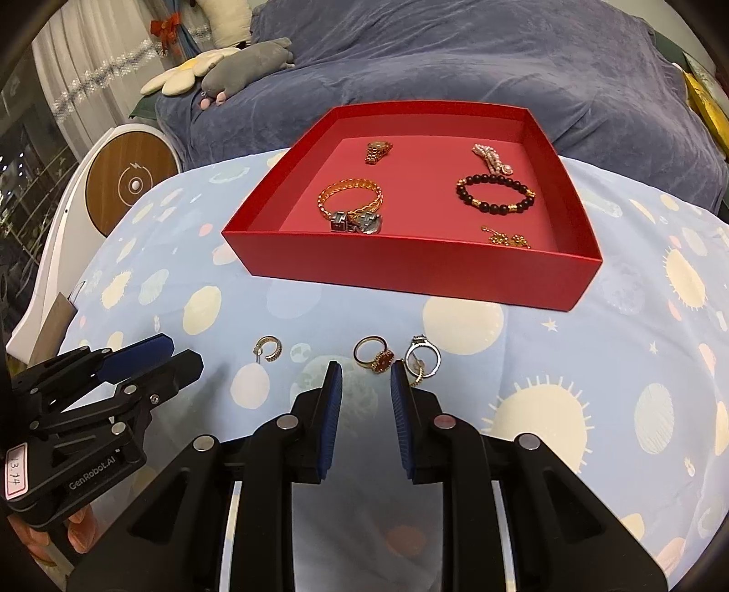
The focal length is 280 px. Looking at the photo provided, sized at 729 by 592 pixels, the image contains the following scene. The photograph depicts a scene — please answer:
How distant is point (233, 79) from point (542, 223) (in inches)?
45.86

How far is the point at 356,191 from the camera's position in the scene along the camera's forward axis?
9.96 inches

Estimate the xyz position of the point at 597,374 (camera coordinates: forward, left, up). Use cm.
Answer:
(12.0, -14.0, -4.7)

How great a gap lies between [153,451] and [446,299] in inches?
9.34

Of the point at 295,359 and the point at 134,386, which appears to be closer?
the point at 134,386

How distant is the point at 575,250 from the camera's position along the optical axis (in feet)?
0.46

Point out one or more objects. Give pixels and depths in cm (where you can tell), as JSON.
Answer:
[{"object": "small gold watch", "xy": [377, 151], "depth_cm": 27.4}, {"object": "silver ring", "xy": [424, 358]}, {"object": "red stone", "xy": [374, 355], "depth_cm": 15.9}, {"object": "silver charm", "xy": [360, 222], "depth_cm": 21.5}, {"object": "gold bangle", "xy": [351, 198]}, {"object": "dark bead bracelet", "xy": [495, 194]}]

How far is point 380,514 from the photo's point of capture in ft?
0.35

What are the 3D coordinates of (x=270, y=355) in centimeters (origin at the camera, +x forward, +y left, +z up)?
(16.7, 5.9, -3.8)

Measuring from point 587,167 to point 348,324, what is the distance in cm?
32.3

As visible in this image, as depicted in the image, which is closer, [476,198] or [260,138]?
[476,198]

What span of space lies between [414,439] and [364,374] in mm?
81

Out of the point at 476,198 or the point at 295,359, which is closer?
the point at 295,359

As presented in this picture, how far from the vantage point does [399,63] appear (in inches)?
24.22

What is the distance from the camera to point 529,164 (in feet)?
0.78

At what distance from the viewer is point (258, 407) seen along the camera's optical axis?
0.15 m

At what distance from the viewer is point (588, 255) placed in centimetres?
12.1

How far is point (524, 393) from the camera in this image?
0.422 feet
